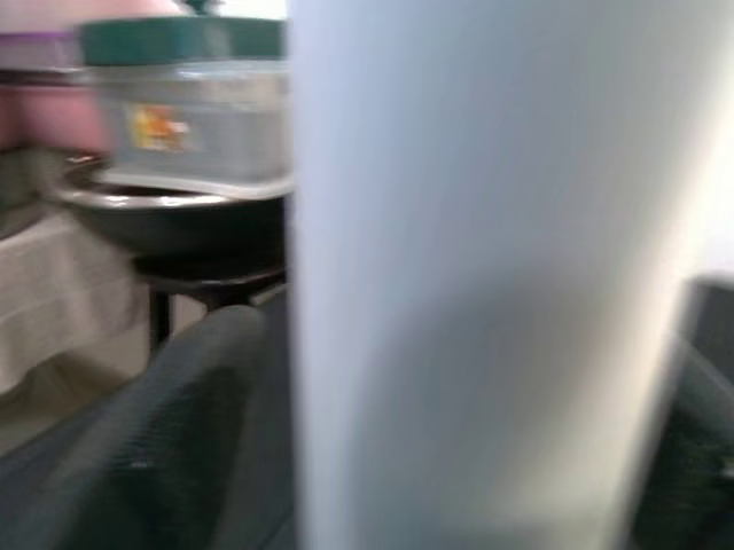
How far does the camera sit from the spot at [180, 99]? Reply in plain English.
The distance from the camera to the spot at [180, 99] comes out to 51.1 centimetres.
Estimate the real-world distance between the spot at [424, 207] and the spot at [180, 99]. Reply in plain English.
Between the spot at [424, 207] and the spot at [180, 99], the distance is 53.3 centimetres.
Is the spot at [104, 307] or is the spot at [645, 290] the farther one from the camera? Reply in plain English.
In terms of distance to the camera, between the spot at [104, 307] and the spot at [645, 290] the larger belongs to the spot at [104, 307].
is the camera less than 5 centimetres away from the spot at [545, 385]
no
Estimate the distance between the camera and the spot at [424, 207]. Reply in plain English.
From the lens, the spot at [424, 207] is about 5.8 centimetres away.
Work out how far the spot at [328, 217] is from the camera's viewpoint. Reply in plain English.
In this image, the depth of the spot at [328, 217] is roughly 6.1 centimetres.
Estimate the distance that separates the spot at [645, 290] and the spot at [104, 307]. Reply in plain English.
Taking depth into account, the spot at [645, 290] and the spot at [104, 307] are 89.6 centimetres apart.
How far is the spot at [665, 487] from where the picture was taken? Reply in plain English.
The distance from the camera to the spot at [665, 487] comes out to 6.6 centimetres.
